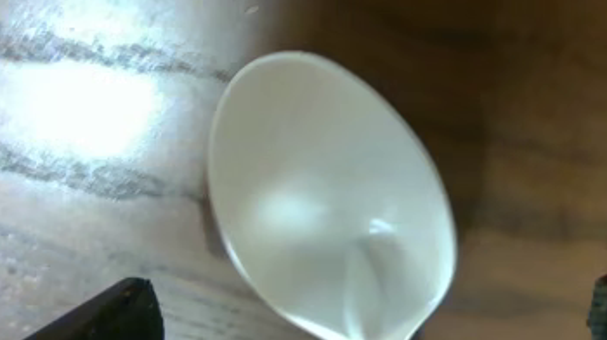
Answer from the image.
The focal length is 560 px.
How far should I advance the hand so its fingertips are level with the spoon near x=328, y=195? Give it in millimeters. That'd be 10 millimeters.
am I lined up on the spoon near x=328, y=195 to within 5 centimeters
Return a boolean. True
